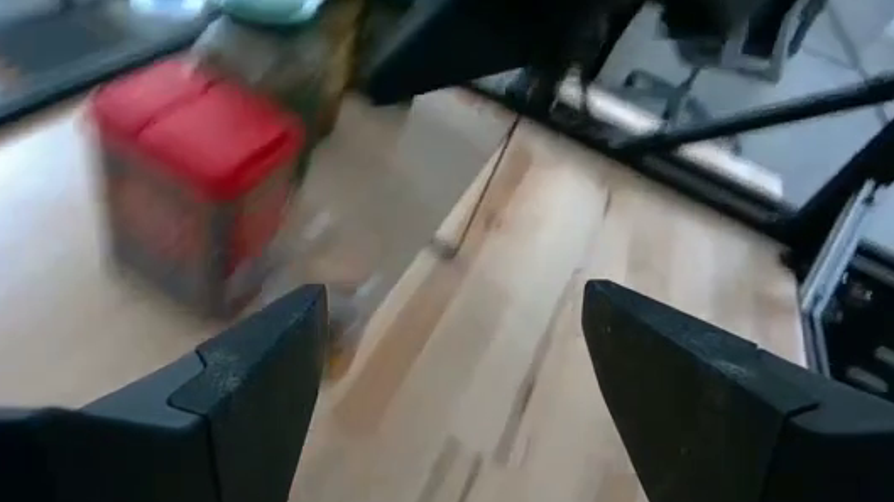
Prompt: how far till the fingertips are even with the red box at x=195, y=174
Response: 7.4 cm

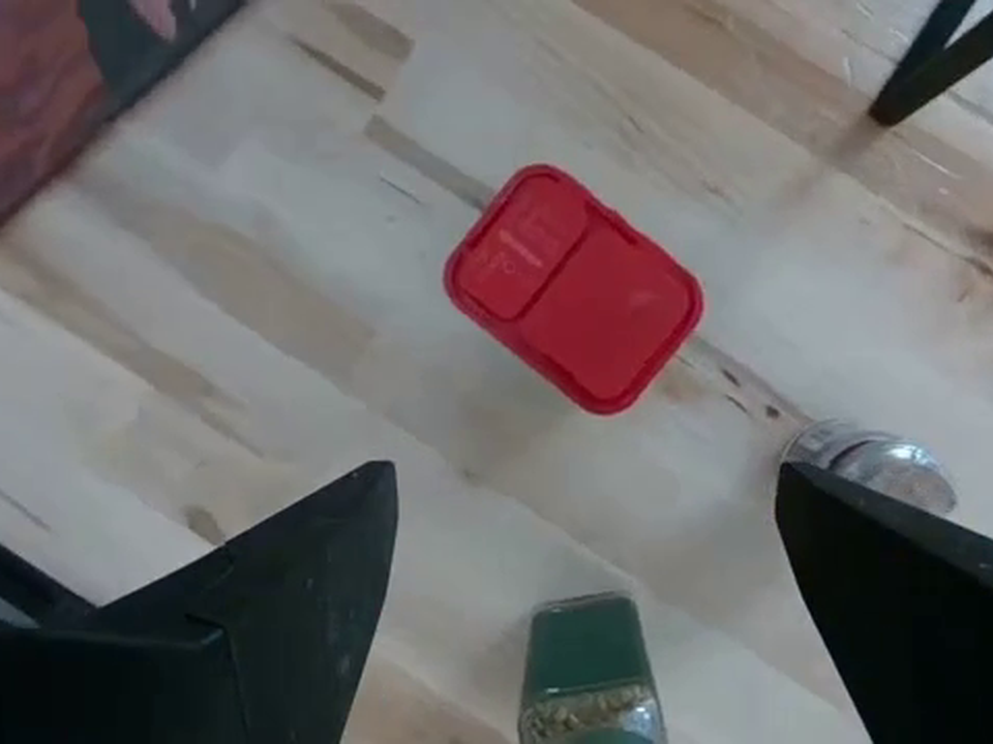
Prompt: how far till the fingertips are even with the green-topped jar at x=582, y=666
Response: 7.5 cm

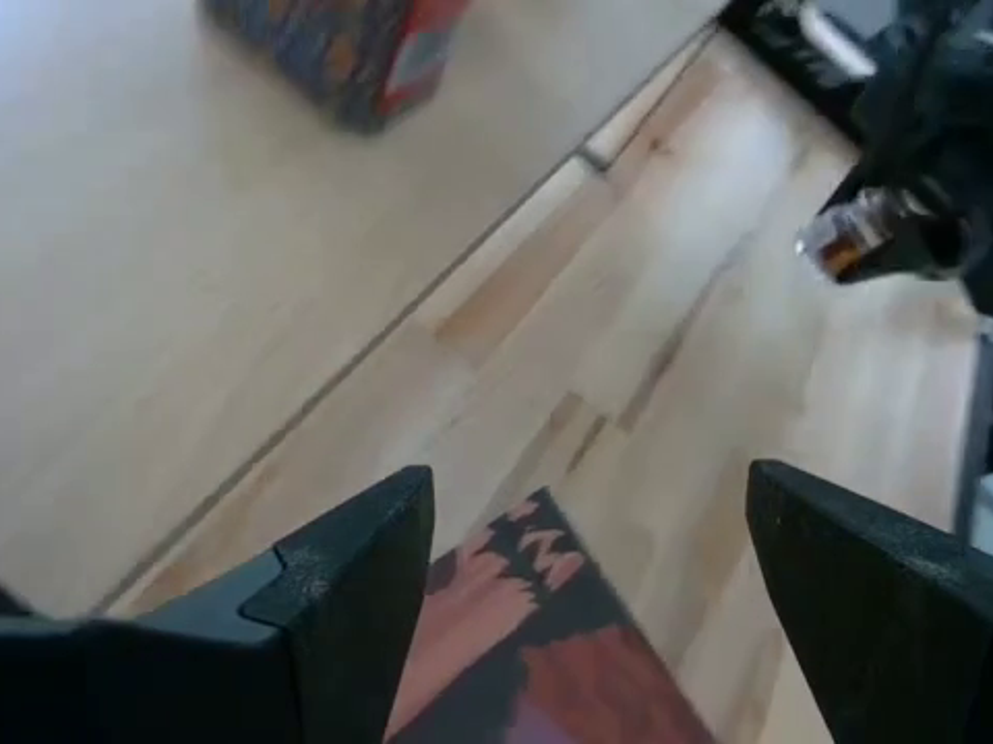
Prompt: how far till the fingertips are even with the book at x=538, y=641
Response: 14.2 cm

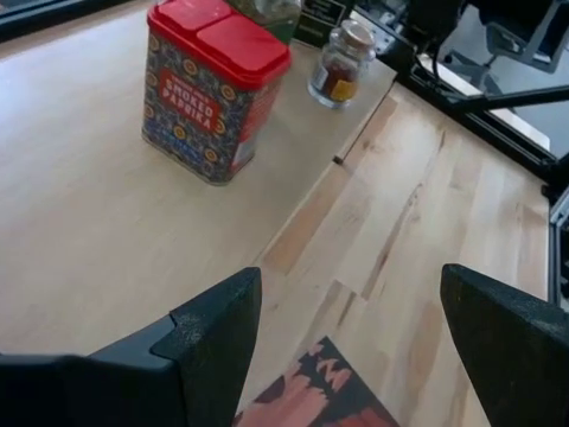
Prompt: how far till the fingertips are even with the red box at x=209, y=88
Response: 10.1 cm

